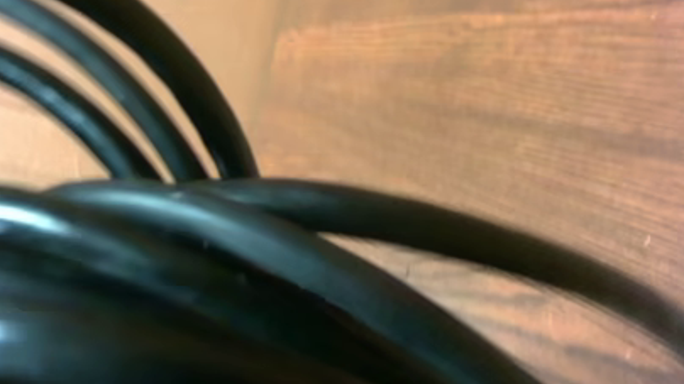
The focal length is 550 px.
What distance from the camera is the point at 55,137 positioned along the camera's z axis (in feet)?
2.508

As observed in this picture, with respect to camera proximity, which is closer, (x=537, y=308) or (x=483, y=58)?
(x=537, y=308)

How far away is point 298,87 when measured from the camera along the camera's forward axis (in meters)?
0.712

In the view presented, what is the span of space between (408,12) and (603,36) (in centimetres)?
22.2

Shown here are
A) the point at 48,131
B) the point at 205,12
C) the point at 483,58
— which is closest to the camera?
the point at 483,58

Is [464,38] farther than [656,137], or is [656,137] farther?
[464,38]

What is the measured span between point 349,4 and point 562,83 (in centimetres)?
35.4

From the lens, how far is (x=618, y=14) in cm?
29.2

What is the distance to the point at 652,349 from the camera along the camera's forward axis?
0.810ft

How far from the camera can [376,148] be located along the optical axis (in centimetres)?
49.2

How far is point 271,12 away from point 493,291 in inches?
25.86

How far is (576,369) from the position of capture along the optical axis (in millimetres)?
278

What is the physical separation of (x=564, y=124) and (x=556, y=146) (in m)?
0.013

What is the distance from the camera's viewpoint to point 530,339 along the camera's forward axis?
30.4 centimetres

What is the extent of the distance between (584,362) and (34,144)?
0.752 metres

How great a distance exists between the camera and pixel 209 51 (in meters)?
0.831

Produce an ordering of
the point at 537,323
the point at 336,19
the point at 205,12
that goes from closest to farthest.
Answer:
the point at 537,323
the point at 336,19
the point at 205,12

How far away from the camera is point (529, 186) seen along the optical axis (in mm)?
326

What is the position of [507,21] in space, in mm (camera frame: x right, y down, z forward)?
(109, -115, 370)

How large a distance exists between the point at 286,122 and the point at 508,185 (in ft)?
1.412

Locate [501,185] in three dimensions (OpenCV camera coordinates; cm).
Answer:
(9.6, -0.5, 34.4)

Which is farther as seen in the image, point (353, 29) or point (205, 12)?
point (205, 12)

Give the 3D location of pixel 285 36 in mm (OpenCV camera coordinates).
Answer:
(-86, -235, 811)
